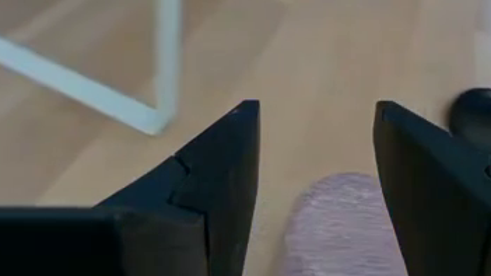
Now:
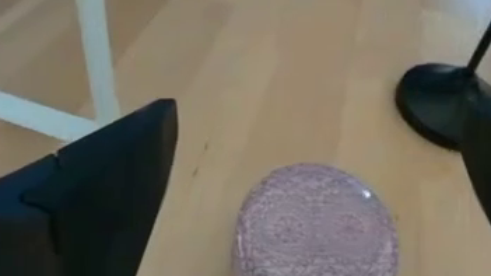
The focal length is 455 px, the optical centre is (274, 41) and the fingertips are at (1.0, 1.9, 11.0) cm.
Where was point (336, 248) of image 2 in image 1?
[384, 261]
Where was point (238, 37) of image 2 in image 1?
[292, 40]
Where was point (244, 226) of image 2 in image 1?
[295, 227]
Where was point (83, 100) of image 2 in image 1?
[141, 84]
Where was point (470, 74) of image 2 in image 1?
out of view
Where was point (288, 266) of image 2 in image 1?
[337, 273]
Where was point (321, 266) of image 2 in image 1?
out of view
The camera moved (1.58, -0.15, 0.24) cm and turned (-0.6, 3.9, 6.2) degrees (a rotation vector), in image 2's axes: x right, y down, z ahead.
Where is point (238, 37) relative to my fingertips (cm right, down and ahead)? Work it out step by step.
In image 1: (292, 40)
Lens distortion: small
With the camera's turn undone = (292, 40) rotated by (0.6, -3.9, -6.2) degrees = (261, 35)
Shift in x = 261 - 238 = 23 px
Pixels from centre = 261 - 274 = -13 px
Depth = (focal length · move right - pixels from centre · move ahead) / shift = (455 · 1.58 - (-13) · 0.24) / 23 = (718.9 - (-3.12)) / 23 = 722.02 / 23 = 31.4 cm
Right of the camera = (x - centre x) · depth / focal length = (238 - 274) · 31.4 / 455 = -2.5 cm
Down from the camera = (y - centre y) · depth / focal length = (37 - 41) · 31.4 / 455 = -0.3 cm
Offset = (right, down, depth) - fingertips = (-2.5, -0.3, 31.4) - (1.0, 1.9, 11.0) = (-3.5, -2.2, 20.4) cm
Between the fingers? no
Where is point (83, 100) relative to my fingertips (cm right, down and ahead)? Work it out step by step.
In image 1: (141, 84)
Lens distortion: small
With the camera's turn undone = (141, 84) rotated by (0.6, -3.9, -6.2) degrees = (112, 96)
Shift in x = 112 - 83 = 29 px
Pixels from centre = 112 - 274 = -162 px
Depth = (focal length · move right - pixels from centre · move ahead) / shift = (455 · 1.58 - (-162) · 0.24) / 29 = (718.9 - (-38.88)) / 29 = 757.78 / 29 = 26.1 cm
Right of the camera = (x - centre x) · depth / focal length = (83 - 274) · 26.1 / 455 = -11.0 cm
Down from the camera = (y - centre y) · depth / focal length = (100 - 41) · 26.1 / 455 = 3.4 cm
Offset = (right, down, depth) - fingertips = (-11.0, 3.4, 26.1) - (1.0, 1.9, 11.0) = (-12.0, 1.5, 15.1) cm
Between the fingers? no
